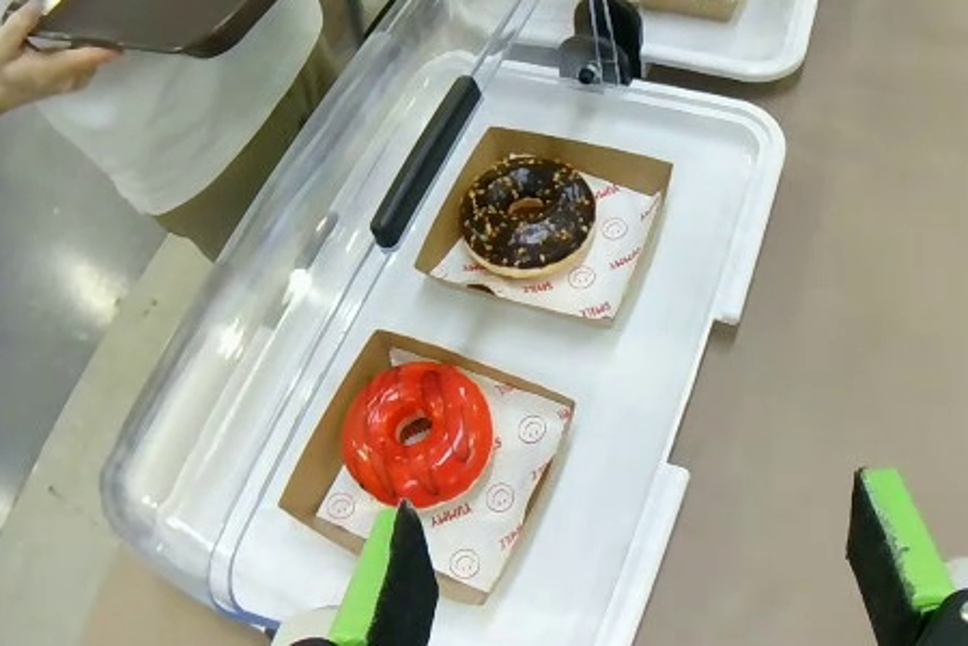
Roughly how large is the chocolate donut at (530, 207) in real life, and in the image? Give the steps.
Physical size ≈ 9.0 cm
Edges: (461, 216), (594, 216)
Size in pixels = 594 − 461 = 133 px
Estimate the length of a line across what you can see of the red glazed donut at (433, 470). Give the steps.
Physical size ≈ 9.0 cm
Edges: (343, 434), (491, 434)
Size in pixels = 491 − 343 = 148 px
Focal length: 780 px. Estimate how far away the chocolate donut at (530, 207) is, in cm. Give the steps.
Depth = focal length × physical size ÷ size in pixels = 780 × 9.0 ÷ 133 = 52.8 cm
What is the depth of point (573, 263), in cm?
51.9
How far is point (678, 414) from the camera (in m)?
0.452
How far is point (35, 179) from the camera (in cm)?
189.9
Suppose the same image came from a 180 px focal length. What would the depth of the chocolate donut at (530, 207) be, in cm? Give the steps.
Depth = focal length × physical size ÷ size in pixels = 180 × 9.0 ÷ 133 = 12.2 cm
